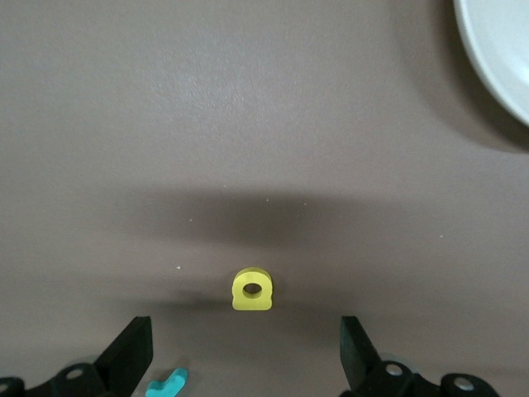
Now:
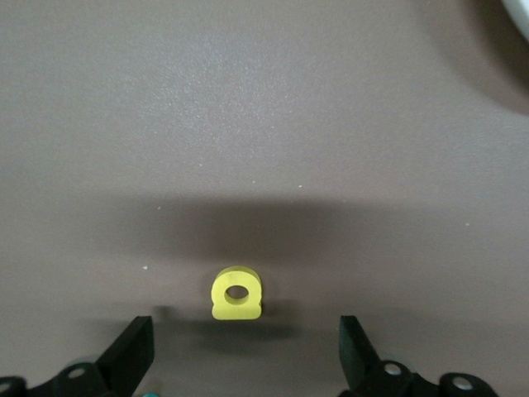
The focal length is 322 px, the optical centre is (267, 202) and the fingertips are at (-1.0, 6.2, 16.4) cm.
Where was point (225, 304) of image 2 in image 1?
[243, 298]
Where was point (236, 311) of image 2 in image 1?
[252, 303]
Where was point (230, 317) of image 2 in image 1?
[246, 308]
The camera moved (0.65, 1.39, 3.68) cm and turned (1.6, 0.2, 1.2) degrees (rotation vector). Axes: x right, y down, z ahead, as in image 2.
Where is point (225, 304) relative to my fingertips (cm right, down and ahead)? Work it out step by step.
Match in image 1: (243, 298)
Lens distortion: small
Without the rotation = (243, 298) rotated by (-1.6, -0.2, -1.2) degrees = (244, 308)
Shift in x = 244 - 225 = 19 px
Pixels from centre = 244 - 267 = -23 px
Depth = (focal length × move right - pixels from centre × move ahead) / shift = (322 × 0.65 - (-23) × 3.68) / 19 = (209.3 - (-84.64)) / 19 = 293.94 / 19 = 15.5 cm
Right of the camera = (x - centre x) × depth / focal length = (225 - 267) × 15.5 / 322 = -2.0 cm
Down from the camera = (y - centre y) × depth / focal length = (304 - 202) × 15.5 / 322 = 4.9 cm
Offset = (right, down, depth) - fingertips = (-2.0, 4.9, 15.5) - (-1.0, 6.2, 16.4) = (-1.0, -1.3, -0.9) cm
Between the fingers? maybe
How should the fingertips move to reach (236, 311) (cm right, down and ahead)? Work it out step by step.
Match in image 1: (252, 303)
Lens distortion: small
Without the rotation = (252, 303) rotated by (-1.6, -0.2, -1.2) degrees = (253, 313)
Shift in x = 253 - 236 = 17 px
Pixels from centre = 253 - 267 = -14 px
Depth = (focal length × move right - pixels from centre × move ahead) / shift = (322 × 0.65 - (-14) × 3.68) / 17 = (209.3 - (-51.52)) / 17 = 260.82 / 17 = 15.3 cm
Right of the camera = (x - centre x) × depth / focal length = (236 - 267) × 15.3 / 322 = -1.5 cm
Down from the camera = (y - centre y) × depth / focal length = (311 - 202) × 15.3 / 322 = 5.2 cm
Offset = (right, down, depth) - fingertips = (-1.5, 5.2, 15.3) - (-1.0, 6.2, 16.4) = (-0.5, -1.0, -1.1) cm
Between the fingers? maybe
